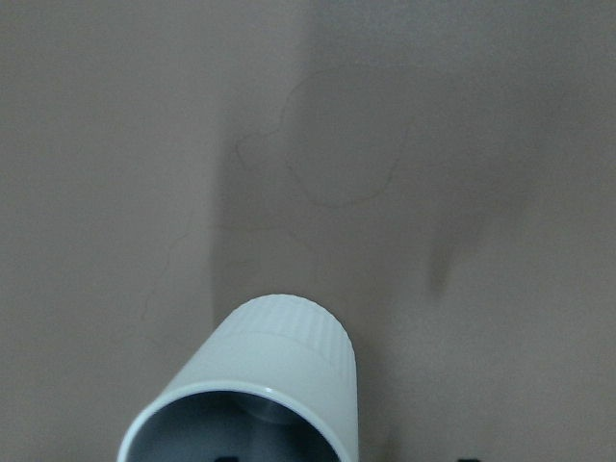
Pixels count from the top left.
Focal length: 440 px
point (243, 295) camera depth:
23.9 cm.
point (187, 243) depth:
23.7 cm.
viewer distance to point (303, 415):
14.3 cm.
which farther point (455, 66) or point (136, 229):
Point (136, 229).
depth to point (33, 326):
25.6 cm.
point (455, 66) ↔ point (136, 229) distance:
18.0 cm.
